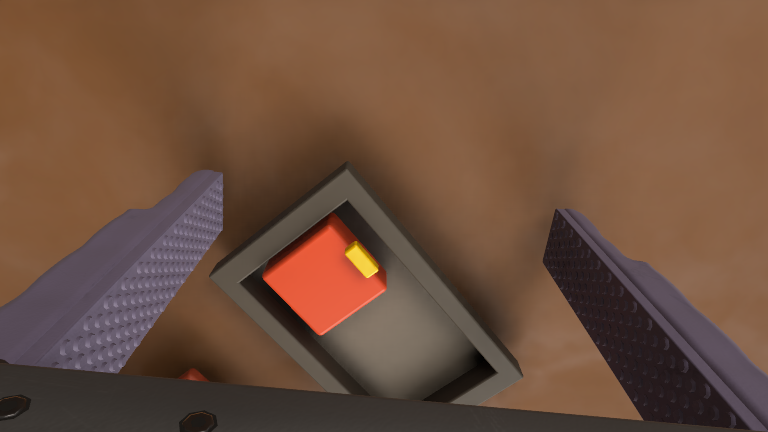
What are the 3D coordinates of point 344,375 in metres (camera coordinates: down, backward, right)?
(0.071, -0.235, -0.018)

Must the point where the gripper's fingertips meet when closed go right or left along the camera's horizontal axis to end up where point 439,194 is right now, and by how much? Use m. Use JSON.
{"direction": "right", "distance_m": 0.021}

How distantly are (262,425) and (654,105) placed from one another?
0.193 metres

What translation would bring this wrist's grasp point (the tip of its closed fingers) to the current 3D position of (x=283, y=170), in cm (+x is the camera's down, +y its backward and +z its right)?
(-1.9, -0.4, -4.2)

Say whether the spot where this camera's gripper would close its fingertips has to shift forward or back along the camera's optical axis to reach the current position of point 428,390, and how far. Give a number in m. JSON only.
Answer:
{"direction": "forward", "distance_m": 0.036}

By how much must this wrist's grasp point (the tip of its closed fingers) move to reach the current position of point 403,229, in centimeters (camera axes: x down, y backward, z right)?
(0.4, -0.1, 0.6)

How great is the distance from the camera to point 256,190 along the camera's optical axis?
0.215m

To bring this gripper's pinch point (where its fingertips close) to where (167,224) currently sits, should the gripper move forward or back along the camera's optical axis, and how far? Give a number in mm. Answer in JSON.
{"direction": "back", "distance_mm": 57}

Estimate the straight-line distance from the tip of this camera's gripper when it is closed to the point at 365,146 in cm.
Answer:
3.0

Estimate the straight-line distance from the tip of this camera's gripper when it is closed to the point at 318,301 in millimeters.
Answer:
43

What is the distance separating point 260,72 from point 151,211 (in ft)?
0.232

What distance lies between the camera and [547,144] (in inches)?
8.22

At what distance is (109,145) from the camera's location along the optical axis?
0.683ft

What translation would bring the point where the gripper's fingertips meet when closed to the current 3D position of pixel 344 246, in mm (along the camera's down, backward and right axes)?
(11, 8, -17)

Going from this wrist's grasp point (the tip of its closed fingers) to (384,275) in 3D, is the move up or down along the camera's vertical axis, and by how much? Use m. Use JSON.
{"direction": "down", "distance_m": 0.023}

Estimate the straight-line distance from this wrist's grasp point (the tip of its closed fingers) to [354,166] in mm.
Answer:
25

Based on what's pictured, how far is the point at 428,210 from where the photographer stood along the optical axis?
0.717 feet

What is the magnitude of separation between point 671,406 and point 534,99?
120mm

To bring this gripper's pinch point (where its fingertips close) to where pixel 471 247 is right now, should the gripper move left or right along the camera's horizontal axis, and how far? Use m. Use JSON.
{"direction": "right", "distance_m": 0.036}

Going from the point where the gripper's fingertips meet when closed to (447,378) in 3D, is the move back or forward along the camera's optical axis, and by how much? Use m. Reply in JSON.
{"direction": "forward", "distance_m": 0.034}
